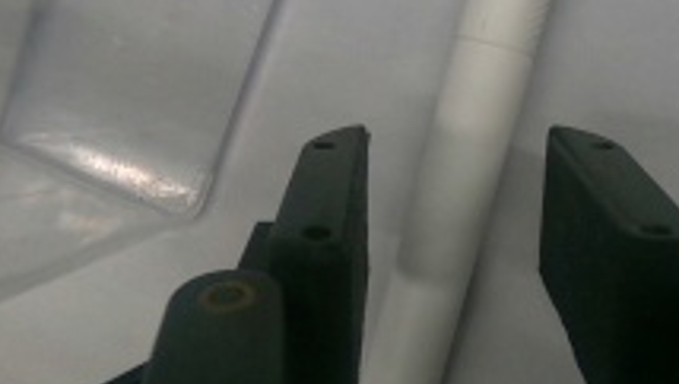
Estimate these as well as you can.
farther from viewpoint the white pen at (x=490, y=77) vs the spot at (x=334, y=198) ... The white pen at (x=490, y=77)
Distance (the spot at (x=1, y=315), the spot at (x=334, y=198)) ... 4in
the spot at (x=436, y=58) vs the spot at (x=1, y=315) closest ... The spot at (x=436, y=58)
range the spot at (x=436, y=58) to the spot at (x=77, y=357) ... 3in
